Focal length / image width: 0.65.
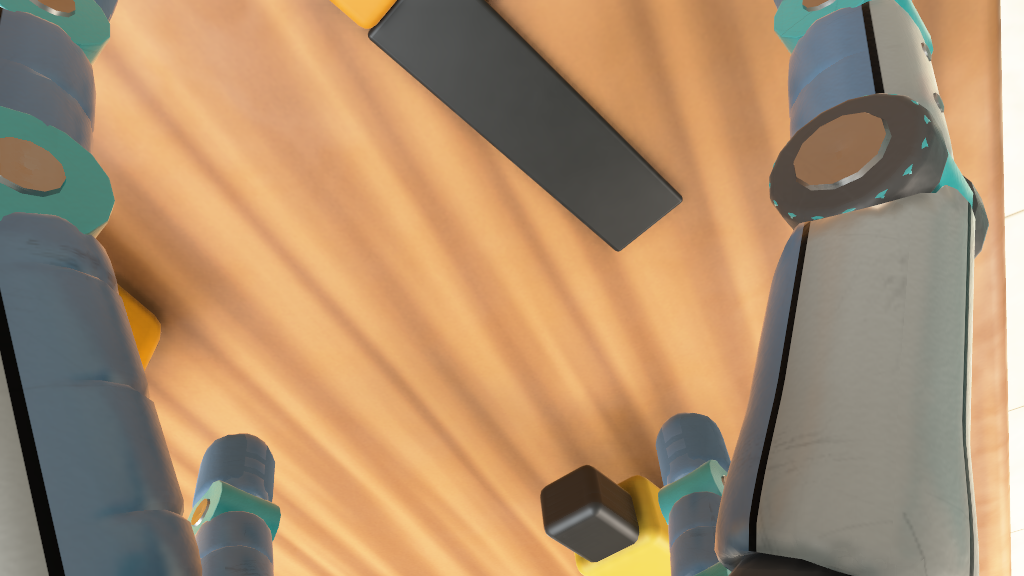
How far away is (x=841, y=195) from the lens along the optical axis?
60 mm

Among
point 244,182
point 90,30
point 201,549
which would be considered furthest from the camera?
point 244,182

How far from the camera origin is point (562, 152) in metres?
0.249

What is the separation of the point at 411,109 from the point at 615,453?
8.76 inches

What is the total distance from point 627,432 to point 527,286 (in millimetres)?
116

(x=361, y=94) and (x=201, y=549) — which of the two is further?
(x=361, y=94)

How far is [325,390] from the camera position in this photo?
322 millimetres

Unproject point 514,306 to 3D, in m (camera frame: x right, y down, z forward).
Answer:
(0.001, 0.008, 0.299)

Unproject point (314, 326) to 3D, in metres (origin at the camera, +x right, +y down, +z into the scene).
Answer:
(-0.087, 0.017, 0.297)

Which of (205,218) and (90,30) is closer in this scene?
(90,30)

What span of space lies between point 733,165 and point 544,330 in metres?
0.109

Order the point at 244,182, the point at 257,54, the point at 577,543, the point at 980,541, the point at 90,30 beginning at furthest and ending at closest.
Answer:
the point at 980,541 → the point at 577,543 → the point at 244,182 → the point at 257,54 → the point at 90,30

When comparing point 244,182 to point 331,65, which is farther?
point 244,182

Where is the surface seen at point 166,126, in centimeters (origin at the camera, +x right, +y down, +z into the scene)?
(-12.1, -5.6, 23.5)

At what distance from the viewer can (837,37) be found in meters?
0.073

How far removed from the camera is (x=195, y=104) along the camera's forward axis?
0.759 ft

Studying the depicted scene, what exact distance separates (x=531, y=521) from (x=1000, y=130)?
1.001 ft

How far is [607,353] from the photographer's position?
1.054 ft

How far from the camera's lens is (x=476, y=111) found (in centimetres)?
23.6

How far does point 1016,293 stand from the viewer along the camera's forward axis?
132.1cm

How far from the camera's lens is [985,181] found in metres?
0.276

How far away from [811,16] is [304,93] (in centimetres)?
18.9

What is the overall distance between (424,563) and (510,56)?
0.325 meters
